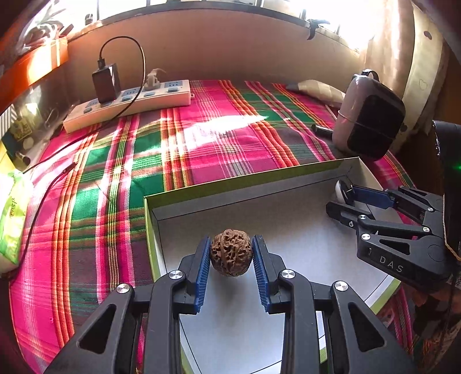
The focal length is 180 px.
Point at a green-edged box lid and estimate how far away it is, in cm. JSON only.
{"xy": [218, 188], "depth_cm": 13.8}
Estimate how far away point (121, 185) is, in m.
0.160
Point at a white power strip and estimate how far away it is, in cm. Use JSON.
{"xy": [161, 99], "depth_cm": 24.3}
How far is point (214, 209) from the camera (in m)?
0.154
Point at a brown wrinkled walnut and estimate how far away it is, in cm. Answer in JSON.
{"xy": [231, 252], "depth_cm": 10.8}
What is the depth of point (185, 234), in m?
0.139
